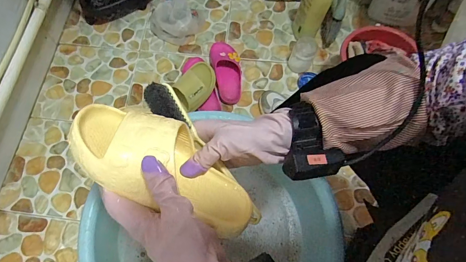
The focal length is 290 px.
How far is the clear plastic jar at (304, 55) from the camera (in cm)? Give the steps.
Opposite edges: (310, 37), (295, 72)
Physical size across the view ≈ 12.8 cm
Apparent size = √((310 − 295)² + (72 − 37)²) = 38 px
Distance from the camera = focal length × physical size ÷ apparent size = 290 × 12.8 ÷ 38 = 97.7 cm
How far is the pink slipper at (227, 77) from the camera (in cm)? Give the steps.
Opposite edges: (220, 41), (234, 104)
Physical size across the view ≈ 21.5 cm
Apparent size = √((234 − 220)² + (104 − 41)²) = 65 px
Distance from the camera = focal length × physical size ÷ apparent size = 290 × 21.5 ÷ 65 = 95.9 cm
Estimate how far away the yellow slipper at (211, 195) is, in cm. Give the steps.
Opposite edges: (68, 136), (261, 216)
Physical size across the view ≈ 24.2 cm
Apparent size = √((261 − 68)² + (216 − 136)²) = 209 px
Distance from the camera = focal length × physical size ÷ apparent size = 290 × 24.2 ÷ 209 = 33.6 cm
